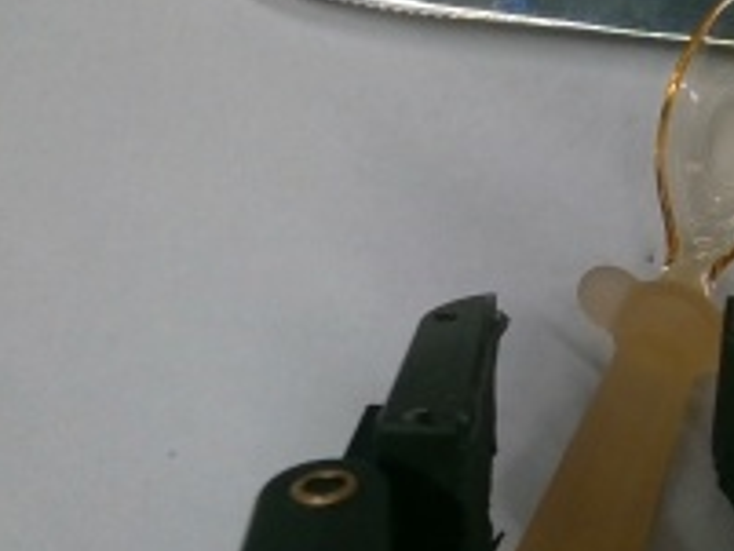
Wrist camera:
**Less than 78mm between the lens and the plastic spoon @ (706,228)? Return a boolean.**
False

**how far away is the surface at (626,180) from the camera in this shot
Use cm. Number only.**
12.1

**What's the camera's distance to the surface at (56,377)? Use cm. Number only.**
13.4

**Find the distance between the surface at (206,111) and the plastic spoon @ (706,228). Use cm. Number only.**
8.7

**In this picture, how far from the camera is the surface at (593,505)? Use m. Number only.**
0.094

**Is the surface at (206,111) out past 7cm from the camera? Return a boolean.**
True

